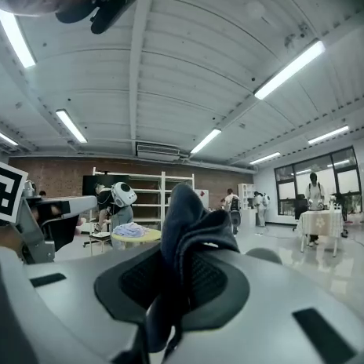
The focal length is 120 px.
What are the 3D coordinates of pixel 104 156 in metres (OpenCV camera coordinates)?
(-2.513, -0.850, 3.410)

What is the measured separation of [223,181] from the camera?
16.795 feet

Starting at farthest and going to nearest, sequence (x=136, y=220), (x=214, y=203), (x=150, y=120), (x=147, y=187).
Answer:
1. (x=214, y=203)
2. (x=147, y=187)
3. (x=136, y=220)
4. (x=150, y=120)

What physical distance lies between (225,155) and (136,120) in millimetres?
3483

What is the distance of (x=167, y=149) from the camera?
3.53m

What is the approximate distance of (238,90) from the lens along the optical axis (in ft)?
5.43

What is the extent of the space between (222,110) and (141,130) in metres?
1.98

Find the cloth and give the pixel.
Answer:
(185, 220)

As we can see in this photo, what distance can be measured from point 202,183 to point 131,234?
151.88 inches

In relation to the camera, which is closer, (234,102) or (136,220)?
(234,102)

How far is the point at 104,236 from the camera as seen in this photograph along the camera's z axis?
174.4cm

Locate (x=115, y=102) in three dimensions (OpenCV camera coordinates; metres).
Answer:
(-1.216, -1.504, 1.800)

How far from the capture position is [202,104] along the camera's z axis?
2.06m

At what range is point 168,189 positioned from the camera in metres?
4.10

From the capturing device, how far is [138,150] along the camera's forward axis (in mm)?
3262

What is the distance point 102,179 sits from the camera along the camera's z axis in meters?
2.49

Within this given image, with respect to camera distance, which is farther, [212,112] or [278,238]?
[278,238]

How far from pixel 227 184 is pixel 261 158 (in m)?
1.83
